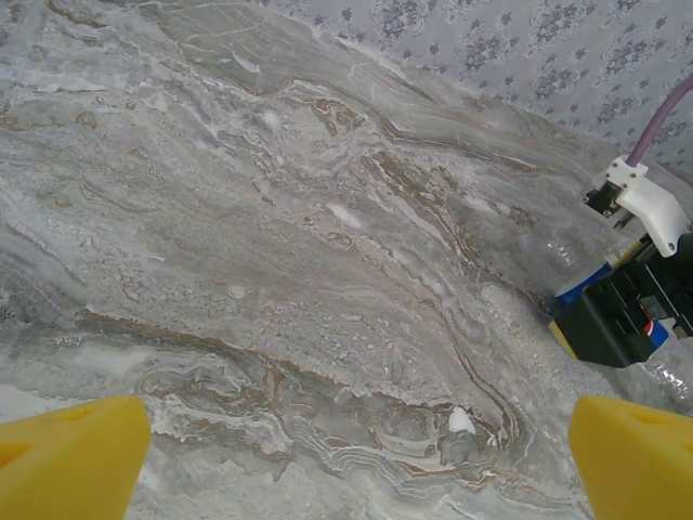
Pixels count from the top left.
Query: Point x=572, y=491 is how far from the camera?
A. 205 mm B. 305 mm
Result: B
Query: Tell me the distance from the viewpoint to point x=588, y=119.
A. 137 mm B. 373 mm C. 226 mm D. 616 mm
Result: D
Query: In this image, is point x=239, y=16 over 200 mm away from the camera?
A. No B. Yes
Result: B
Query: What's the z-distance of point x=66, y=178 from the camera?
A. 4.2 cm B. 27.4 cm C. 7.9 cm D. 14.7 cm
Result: B
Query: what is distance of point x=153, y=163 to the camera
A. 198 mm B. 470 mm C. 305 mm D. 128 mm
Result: C
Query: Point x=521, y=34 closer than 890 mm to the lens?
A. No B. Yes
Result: B
